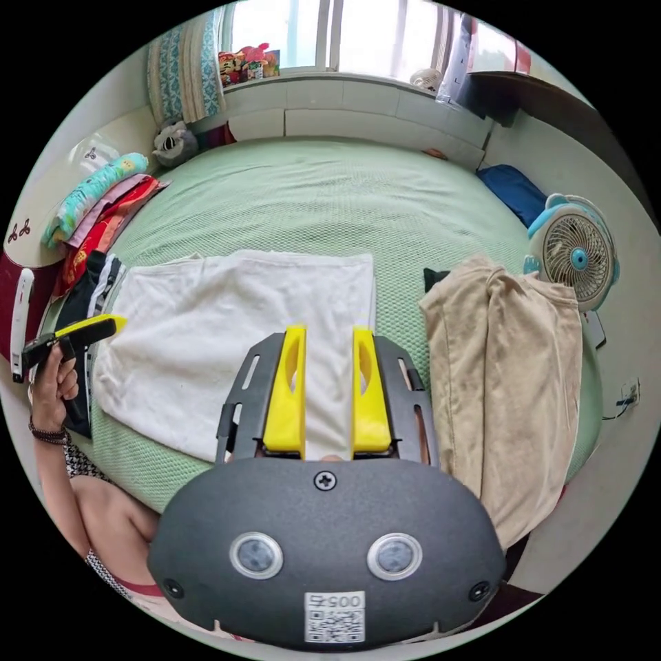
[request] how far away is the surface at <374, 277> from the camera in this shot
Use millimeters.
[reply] 297 millimeters
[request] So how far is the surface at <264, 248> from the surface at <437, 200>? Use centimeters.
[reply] 54.4 centimeters
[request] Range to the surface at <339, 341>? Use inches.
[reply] 9.9 inches
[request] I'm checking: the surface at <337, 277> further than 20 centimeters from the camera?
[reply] yes
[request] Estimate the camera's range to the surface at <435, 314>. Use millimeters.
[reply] 194 millimeters
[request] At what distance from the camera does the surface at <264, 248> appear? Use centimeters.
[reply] 31.9 centimeters
